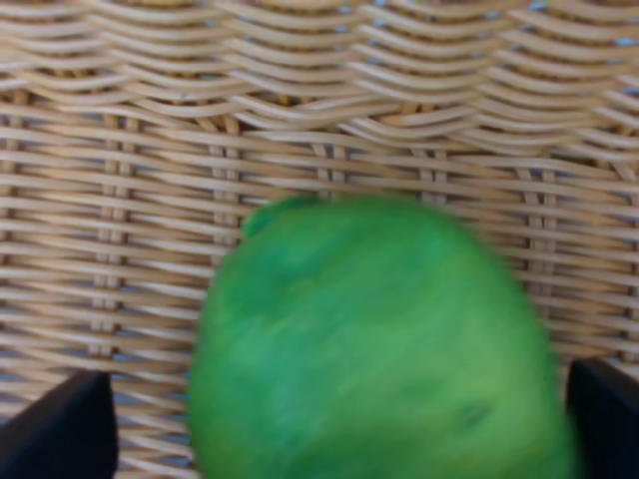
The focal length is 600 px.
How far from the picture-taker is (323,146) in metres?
0.137

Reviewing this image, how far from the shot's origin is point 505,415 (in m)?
0.091

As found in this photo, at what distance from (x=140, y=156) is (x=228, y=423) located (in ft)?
0.224

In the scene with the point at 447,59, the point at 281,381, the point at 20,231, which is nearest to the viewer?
the point at 281,381

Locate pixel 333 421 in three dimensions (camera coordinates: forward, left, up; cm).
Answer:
(9.1, -0.2, -2.7)

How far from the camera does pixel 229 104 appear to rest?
0.132 meters

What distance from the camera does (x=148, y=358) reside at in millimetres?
140

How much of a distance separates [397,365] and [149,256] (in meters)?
0.071

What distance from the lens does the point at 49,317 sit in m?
0.139

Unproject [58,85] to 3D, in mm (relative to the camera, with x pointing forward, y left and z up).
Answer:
(130, 56, 34)

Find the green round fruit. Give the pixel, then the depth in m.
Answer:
(378, 339), 0.094 m

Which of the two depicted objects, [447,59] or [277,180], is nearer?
[447,59]

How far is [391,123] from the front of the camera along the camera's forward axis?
131 millimetres

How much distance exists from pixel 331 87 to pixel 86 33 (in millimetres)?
49

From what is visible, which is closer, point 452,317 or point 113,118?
point 452,317

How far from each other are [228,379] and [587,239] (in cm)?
8.9

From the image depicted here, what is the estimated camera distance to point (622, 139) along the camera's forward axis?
13.2 cm

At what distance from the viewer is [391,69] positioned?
0.395 ft
